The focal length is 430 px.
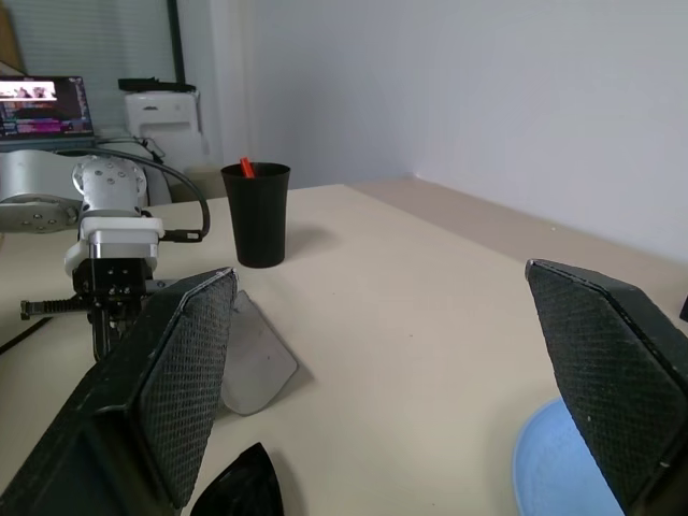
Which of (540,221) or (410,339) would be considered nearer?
(410,339)

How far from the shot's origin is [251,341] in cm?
38.6

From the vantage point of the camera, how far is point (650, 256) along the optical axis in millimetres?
580

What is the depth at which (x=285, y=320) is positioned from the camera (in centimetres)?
42.1

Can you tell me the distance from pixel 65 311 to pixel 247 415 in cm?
16.6

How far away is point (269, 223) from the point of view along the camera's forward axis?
0.506 m

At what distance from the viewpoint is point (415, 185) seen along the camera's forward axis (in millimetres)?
926

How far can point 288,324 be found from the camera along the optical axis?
1.363ft

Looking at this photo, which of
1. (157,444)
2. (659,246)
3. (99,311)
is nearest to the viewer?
(157,444)

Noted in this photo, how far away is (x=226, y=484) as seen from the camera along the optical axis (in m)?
0.240

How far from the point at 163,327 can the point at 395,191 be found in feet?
2.749

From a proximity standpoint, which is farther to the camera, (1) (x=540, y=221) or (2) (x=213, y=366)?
(1) (x=540, y=221)

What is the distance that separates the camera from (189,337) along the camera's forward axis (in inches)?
2.84

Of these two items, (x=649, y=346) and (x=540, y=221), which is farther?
(x=540, y=221)

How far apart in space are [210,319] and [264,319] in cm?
34.4

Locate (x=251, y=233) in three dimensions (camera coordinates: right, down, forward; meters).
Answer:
(-0.107, -0.028, 0.509)

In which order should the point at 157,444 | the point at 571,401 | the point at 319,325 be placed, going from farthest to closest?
the point at 319,325
the point at 571,401
the point at 157,444

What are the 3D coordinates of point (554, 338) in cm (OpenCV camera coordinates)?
(4.5, 1.7, 8.9)

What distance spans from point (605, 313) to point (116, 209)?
1.188 ft

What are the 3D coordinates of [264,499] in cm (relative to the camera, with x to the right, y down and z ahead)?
(-4.1, 13.3, 23.1)

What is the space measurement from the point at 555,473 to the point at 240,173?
444 mm

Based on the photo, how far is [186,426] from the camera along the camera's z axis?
69mm

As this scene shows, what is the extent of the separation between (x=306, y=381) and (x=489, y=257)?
354mm
